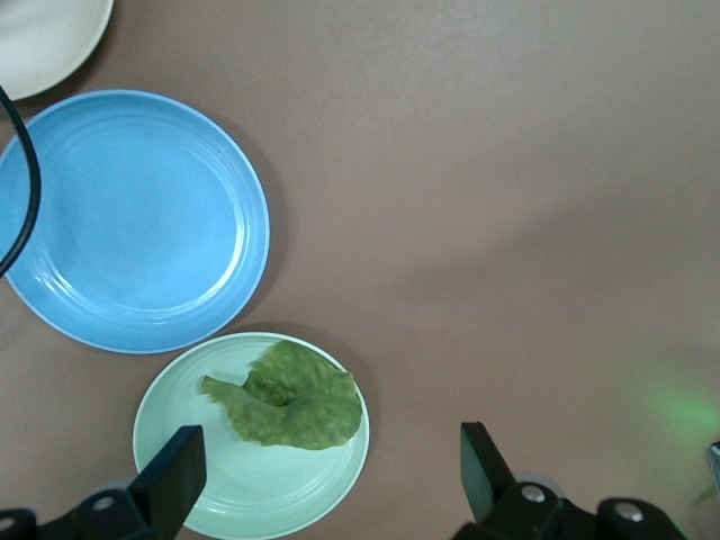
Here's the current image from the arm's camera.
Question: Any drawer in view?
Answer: No

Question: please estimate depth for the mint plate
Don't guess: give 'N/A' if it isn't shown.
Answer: Roughly 40.2 centimetres

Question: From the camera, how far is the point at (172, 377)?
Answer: Roughly 35.7 centimetres

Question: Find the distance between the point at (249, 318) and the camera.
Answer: Roughly 37.9 centimetres

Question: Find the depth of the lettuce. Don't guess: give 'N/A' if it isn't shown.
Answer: Roughly 38.4 centimetres

